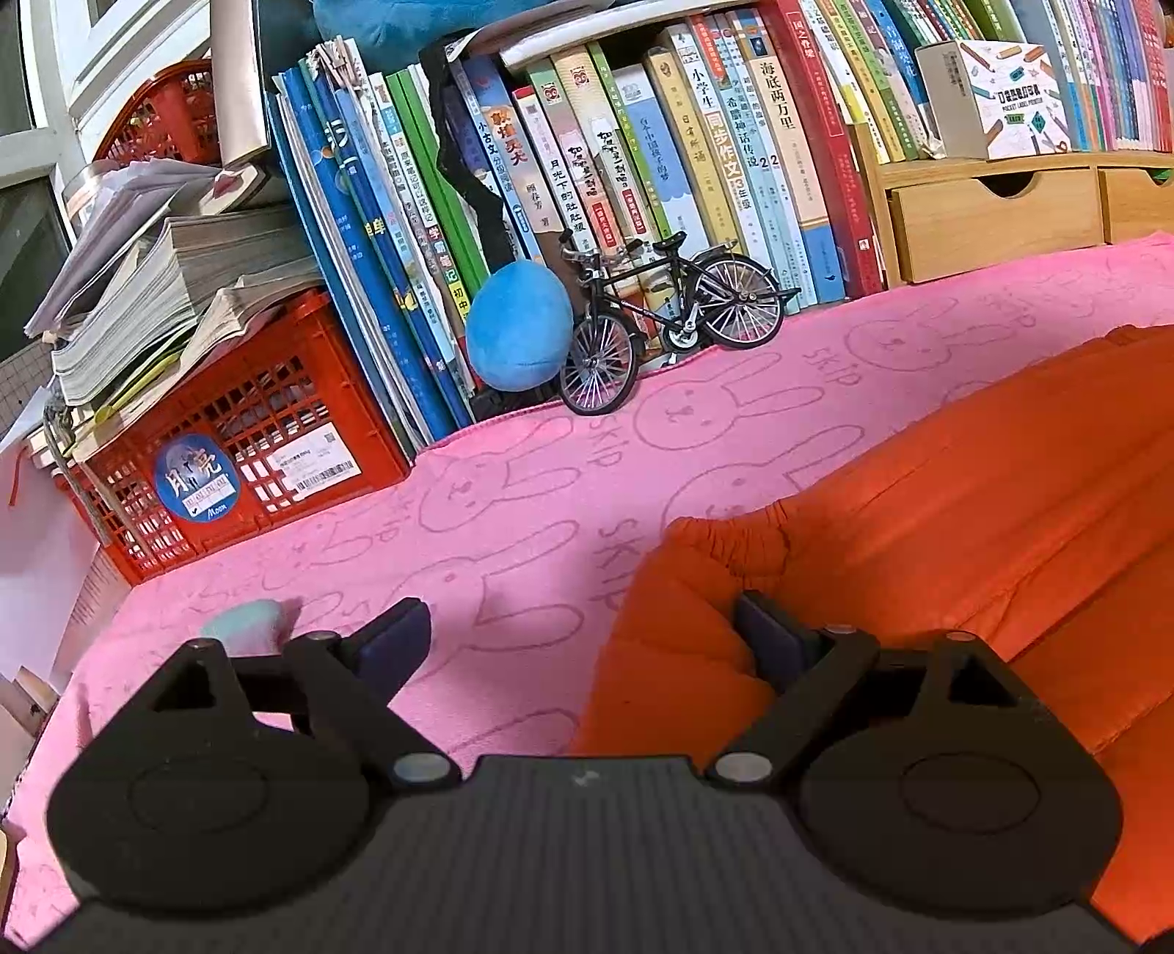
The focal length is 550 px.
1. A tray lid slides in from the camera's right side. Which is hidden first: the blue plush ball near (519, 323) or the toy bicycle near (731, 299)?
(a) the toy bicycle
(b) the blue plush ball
a
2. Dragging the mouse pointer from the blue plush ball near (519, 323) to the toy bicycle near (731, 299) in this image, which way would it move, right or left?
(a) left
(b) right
b
